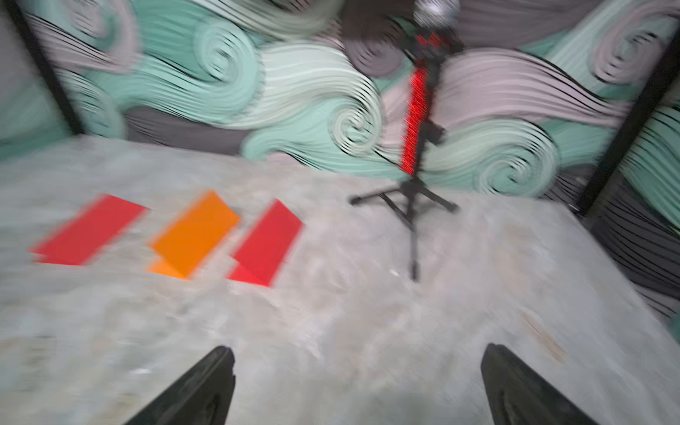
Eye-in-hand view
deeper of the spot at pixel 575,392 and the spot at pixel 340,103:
the spot at pixel 340,103
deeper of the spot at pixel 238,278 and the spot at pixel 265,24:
the spot at pixel 265,24
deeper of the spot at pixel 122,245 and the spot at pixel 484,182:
the spot at pixel 484,182
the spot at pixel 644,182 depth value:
36 cm
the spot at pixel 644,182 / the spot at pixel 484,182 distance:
24 cm
